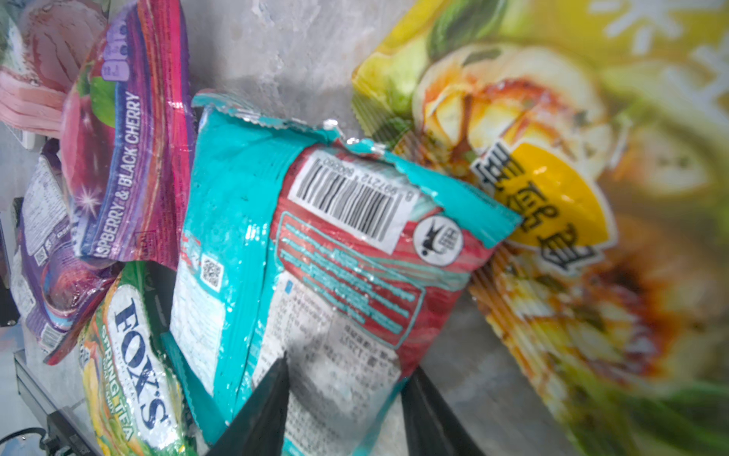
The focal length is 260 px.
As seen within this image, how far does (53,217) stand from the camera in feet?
0.70

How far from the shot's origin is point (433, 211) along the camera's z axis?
0.213ft

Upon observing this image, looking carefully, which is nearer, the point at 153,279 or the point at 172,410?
the point at 172,410

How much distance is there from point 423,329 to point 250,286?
0.06m

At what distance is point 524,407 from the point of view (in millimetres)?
83

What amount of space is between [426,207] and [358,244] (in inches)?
0.81

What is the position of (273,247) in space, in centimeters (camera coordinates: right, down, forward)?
(-2.4, 0.6, 8.7)

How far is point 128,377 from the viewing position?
16.3 cm

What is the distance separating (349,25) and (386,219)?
0.08m

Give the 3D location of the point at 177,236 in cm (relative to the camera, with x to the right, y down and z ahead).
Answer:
(-8.9, 0.4, 13.6)

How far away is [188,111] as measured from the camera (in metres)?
0.12

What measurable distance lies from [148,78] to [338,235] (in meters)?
0.12

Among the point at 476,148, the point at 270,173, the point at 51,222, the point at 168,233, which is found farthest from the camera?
the point at 51,222

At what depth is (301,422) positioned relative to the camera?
0.09 m

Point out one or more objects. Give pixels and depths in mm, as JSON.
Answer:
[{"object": "yellow packet", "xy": [553, 198], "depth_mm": 55}]

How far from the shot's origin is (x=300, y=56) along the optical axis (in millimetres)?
112

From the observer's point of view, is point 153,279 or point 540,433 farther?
point 153,279

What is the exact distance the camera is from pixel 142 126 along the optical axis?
4.70 inches
